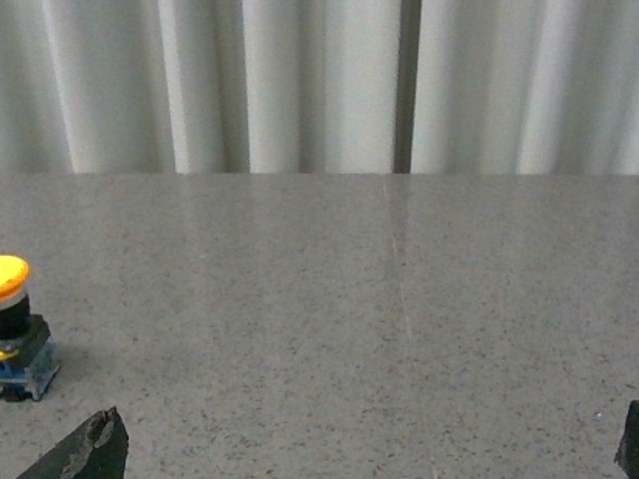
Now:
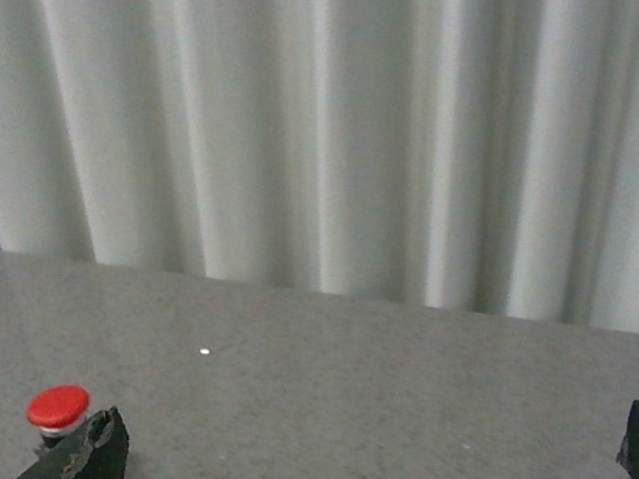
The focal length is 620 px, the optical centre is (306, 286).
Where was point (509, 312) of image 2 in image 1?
[251, 167]
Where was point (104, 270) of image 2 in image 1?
out of view
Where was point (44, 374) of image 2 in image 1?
out of view
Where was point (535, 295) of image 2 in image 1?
[270, 147]
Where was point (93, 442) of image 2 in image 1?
on the gripper
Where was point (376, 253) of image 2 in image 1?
[121, 126]
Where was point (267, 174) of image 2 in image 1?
out of view
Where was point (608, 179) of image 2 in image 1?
[315, 33]
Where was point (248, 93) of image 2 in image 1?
out of view
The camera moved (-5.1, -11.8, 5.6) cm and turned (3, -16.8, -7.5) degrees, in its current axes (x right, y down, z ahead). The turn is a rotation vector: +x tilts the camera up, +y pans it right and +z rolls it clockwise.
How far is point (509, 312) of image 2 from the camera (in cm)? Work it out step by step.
In image 1: (251, 167)
Lens distortion: small
With the camera's turn undone = (251, 167) rotated by (-3, 16.8, 7.5) degrees = (448, 204)
Shift in y = 204 - 312 = -108 px
Pixels from centre = 204 - 286 = -82 px
Depth = (focal length · move down - pixels from centre · move ahead) / shift = (620 · (-11.8) - (-82) · 5.6) / (-108) = (-7316 - (-459.2)) / (-108) = -6856.8 / (-108) = 63.5 cm
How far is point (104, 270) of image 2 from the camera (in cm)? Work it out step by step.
In image 1: out of view, so can't triangulate
Depth ≈ 73.6 cm
